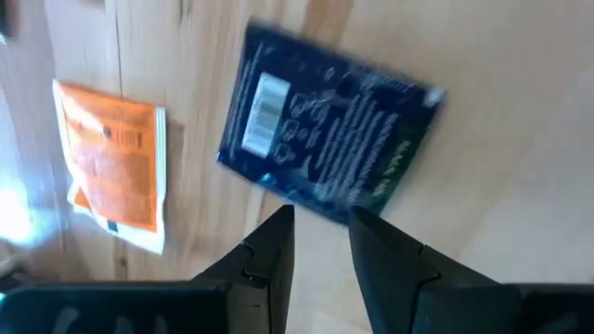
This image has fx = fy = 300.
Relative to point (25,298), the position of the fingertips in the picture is higher.
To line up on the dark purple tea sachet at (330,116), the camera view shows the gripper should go up.
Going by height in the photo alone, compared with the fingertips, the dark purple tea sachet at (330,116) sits higher.
